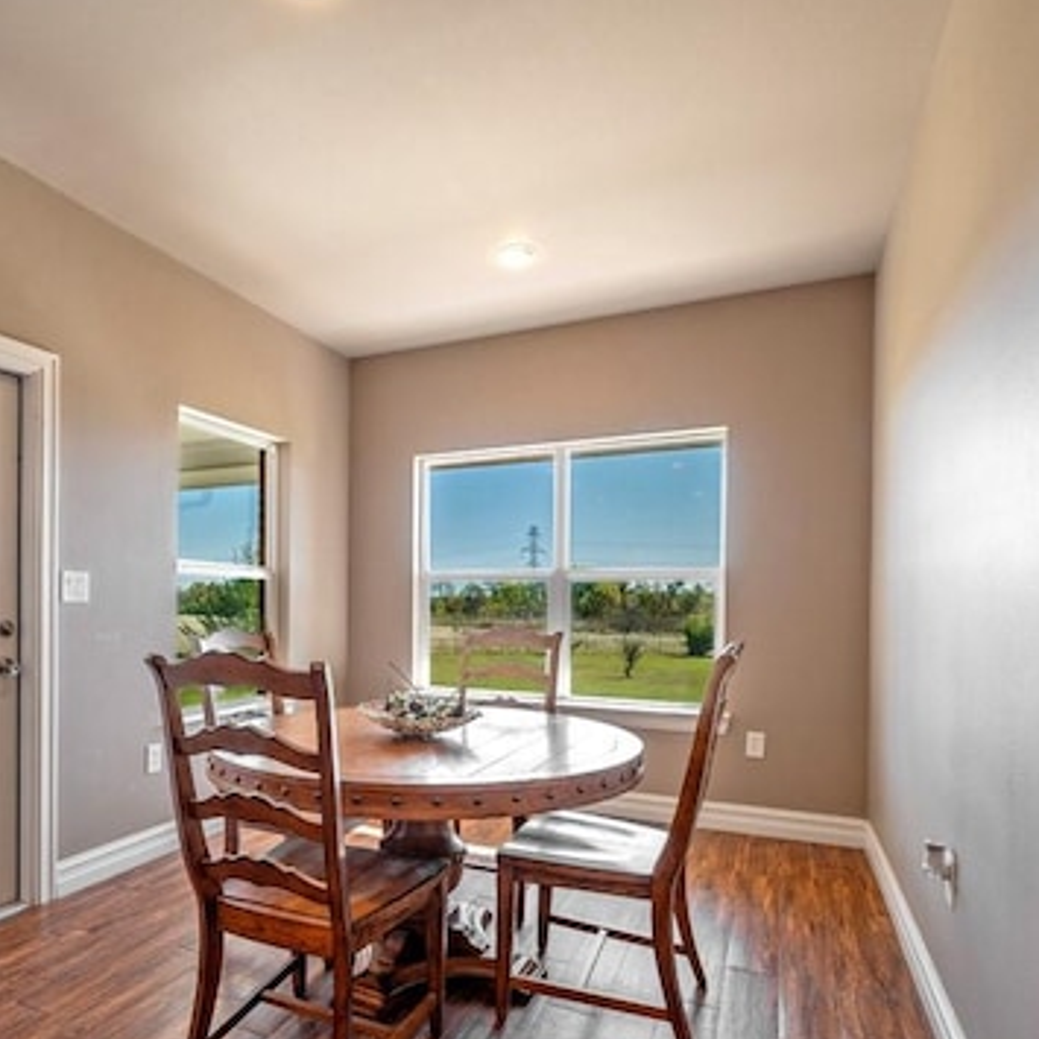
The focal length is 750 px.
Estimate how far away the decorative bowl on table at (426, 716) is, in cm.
209.4
